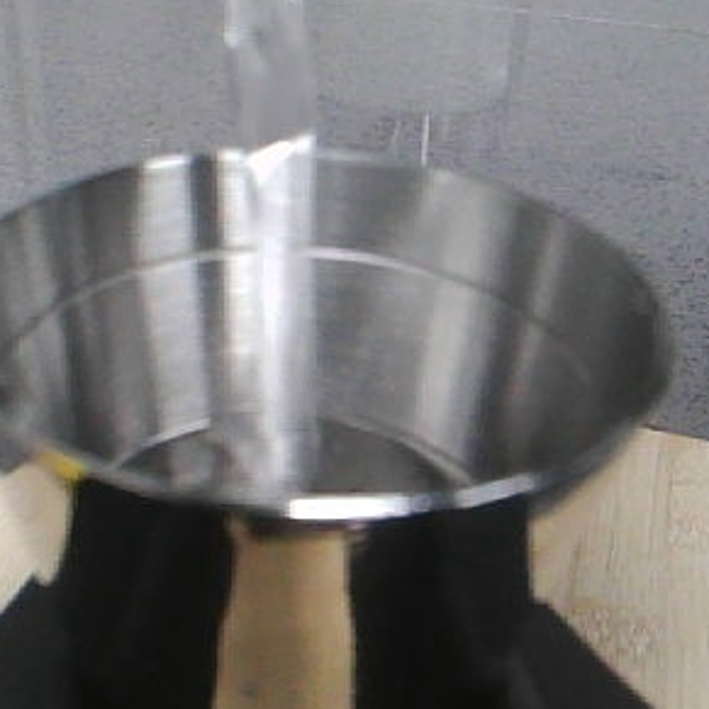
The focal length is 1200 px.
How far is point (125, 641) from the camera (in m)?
0.07
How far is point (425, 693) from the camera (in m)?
0.07
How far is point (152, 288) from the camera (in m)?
0.10
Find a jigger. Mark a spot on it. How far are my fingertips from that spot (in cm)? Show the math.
Where the fingertips would meet: pixel (275, 589), depth ~ 11.6 cm
Jigger: pixel (281, 656), depth ~ 6.4 cm
Forward = object depth - fingertip depth = 6.4 - 11.6 = -5.2 cm
Right of the fingertips ~ 0.1 cm
Down from the fingertips ~ -1.1 cm
Straight-line distance = sqrt(forward**2 + right**2 + down**2) = sqrt((-5.2)**2 + 0.1**2 + (-1.1)**2) = 5.3 cm
